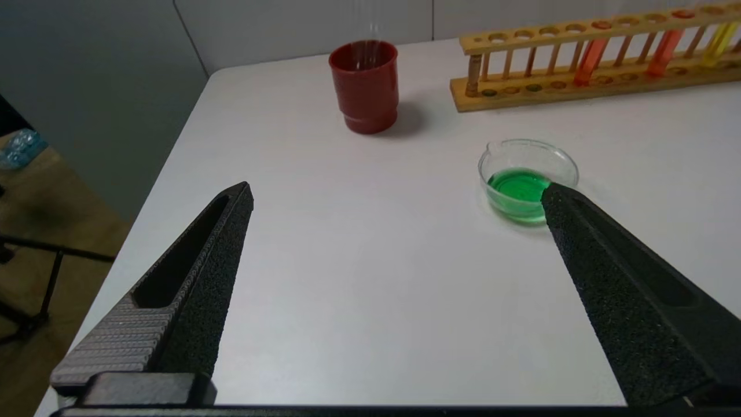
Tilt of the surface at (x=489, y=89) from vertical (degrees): 86
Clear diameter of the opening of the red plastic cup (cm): 7.6
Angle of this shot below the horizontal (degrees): 48
